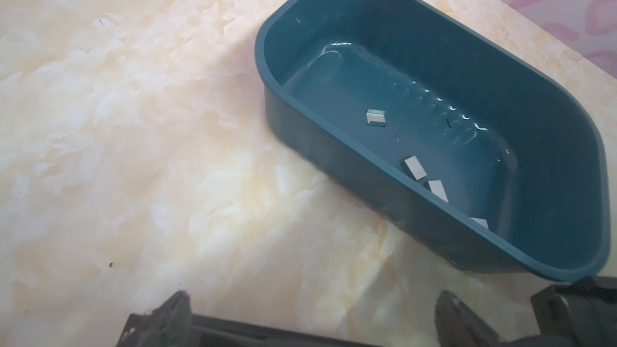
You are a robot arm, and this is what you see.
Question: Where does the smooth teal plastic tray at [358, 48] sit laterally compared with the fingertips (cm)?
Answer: right 5.3

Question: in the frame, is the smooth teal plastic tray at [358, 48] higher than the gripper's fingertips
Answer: yes

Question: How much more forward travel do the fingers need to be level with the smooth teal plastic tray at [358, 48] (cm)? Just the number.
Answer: 23.2

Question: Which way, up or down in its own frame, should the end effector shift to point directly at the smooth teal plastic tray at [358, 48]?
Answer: up

